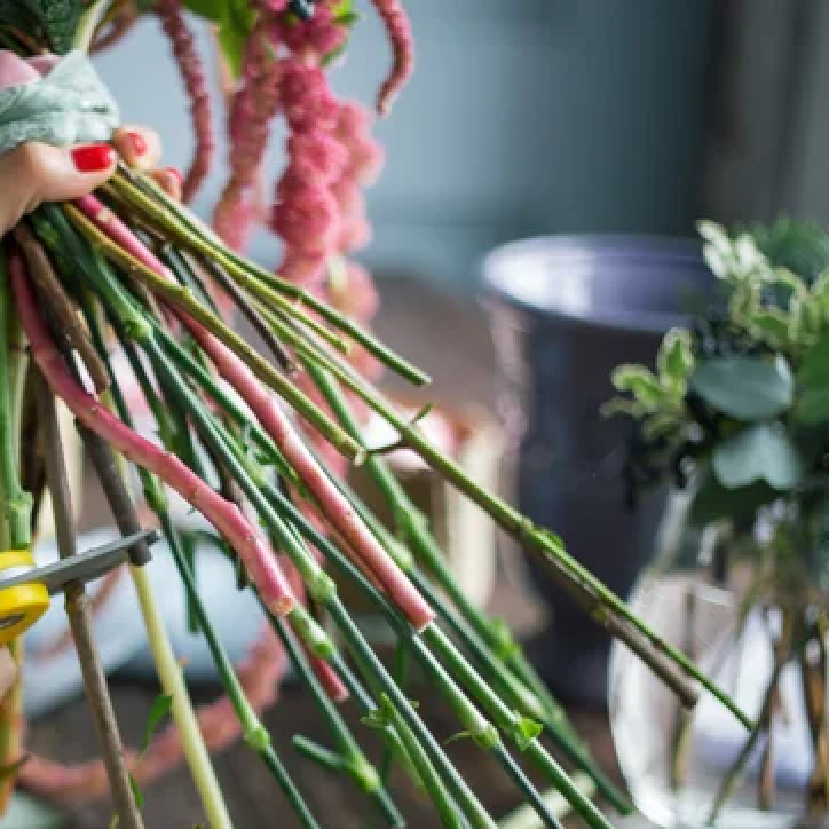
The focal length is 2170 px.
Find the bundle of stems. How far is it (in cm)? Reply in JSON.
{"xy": [262, 514], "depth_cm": 67.3}
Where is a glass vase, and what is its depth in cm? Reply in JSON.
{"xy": [752, 658], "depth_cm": 81.3}
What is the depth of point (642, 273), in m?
0.981
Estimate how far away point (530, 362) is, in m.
0.913
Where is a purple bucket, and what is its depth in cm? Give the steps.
Location: (562, 411)
Opposite edges: (571, 699), (589, 237)
Size in the image = √((589 − 571)² + (699 − 237)²) = 462 px
Real size ≈ 19.6 cm
Distance = focal length × real size ÷ size in the image = 2170 × 19.6 ÷ 462 = 92.1 cm
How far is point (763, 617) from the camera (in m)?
0.797
